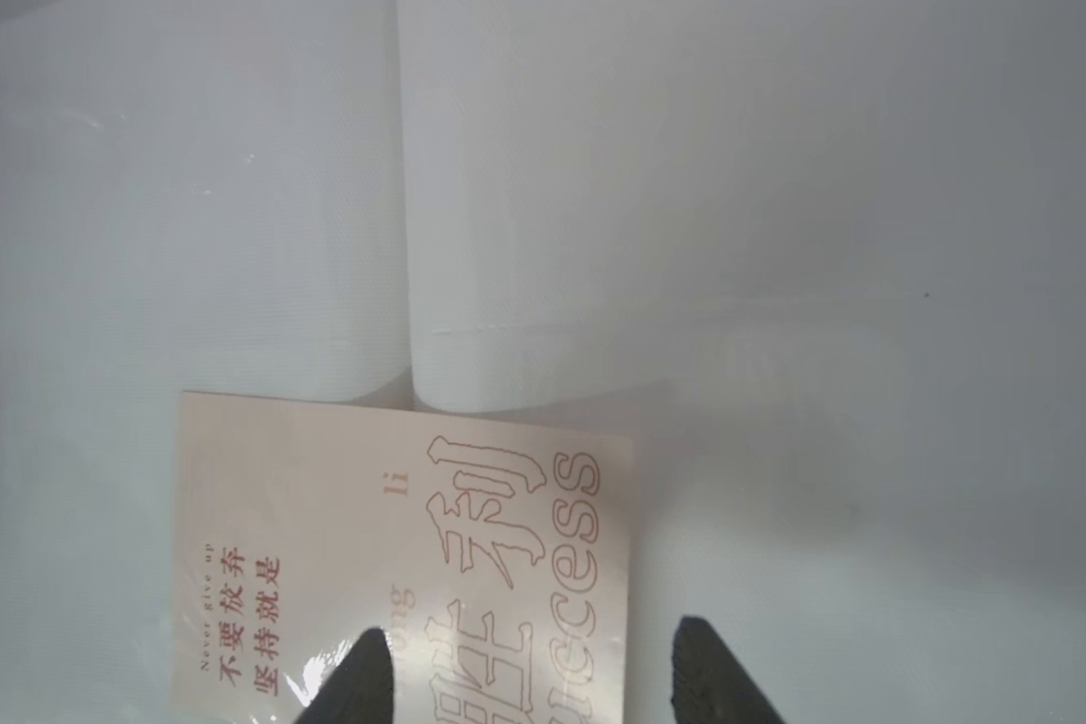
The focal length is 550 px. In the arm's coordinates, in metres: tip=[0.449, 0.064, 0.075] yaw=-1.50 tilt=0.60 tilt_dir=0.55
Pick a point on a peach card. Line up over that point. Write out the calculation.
Peach card: at (351, 506)
Going straight down, the gripper lands at: (561, 543)
Offset right in the image ≈ -0.066 m
Offset up in the image ≈ 0.005 m
Image right, in the arm's axes = (cos(yaw), sin(yaw)) = (cos(-1.50), sin(-1.50)) = (0.071, -0.997)
Image up, in the arm's axes = (-sin(yaw), cos(yaw)) = (0.997, 0.071)
Move = offset right × image right + offset up × image up = -0.066 × (0.071, -0.997) + 0.005 × (0.997, 0.071) = (0.000, 0.066) m
Goal = tip + move = (0.449, 0.064) + (0.000, 0.066) = (0.449, 0.130) m
Length of the move = √(0.000² + 0.066²) = 0.066 m
Already lined up (within 0.02 m)? 0.066 ≥ 0.02, so no
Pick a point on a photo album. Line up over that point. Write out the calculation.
Photo album: at (182, 167)
Going straight down, the gripper lands at: (561, 543)
Offset right in the image ≈ -0.139 m
Offset up in the image ≈ 0.114 m
Image right, in the arm's axes = (cos(yaw), sin(yaw)) = (cos(-1.50), sin(-1.50)) = (0.071, -0.997)
Image up, in the arm's axes = (-sin(yaw), cos(yaw)) = (0.997, 0.071)
Move = offset right × image right + offset up × image up = -0.139 × (0.071, -0.997) + 0.114 × (0.997, 0.071) = (0.104, 0.147) m
Goal = tip + move = (0.449, 0.064) + (0.104, 0.147) = (0.553, 0.211) m
Length of the move = √(0.104² + 0.147²) = 0.180 m
Already lined up (within 0.02 m)? 0.180 ≥ 0.02, so no
